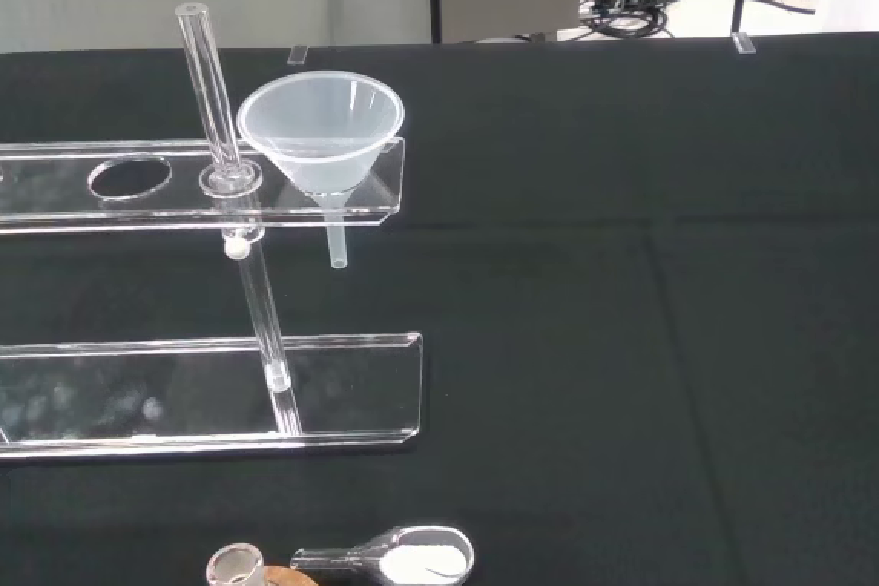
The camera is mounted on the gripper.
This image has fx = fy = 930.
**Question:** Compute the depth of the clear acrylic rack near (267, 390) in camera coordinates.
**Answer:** about 660 millimetres

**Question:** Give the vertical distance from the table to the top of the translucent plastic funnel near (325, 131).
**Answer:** about 228 millimetres

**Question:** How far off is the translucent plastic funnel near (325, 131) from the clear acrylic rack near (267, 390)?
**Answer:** about 211 millimetres

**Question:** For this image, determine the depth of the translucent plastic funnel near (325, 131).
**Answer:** about 547 millimetres

